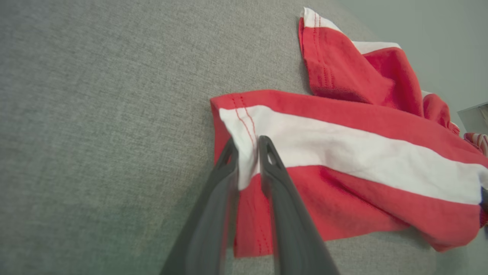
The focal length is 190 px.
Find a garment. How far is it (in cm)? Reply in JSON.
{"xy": [389, 174], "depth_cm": 13.9}
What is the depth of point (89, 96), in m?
0.09
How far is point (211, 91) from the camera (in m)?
0.12
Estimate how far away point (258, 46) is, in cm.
15.5
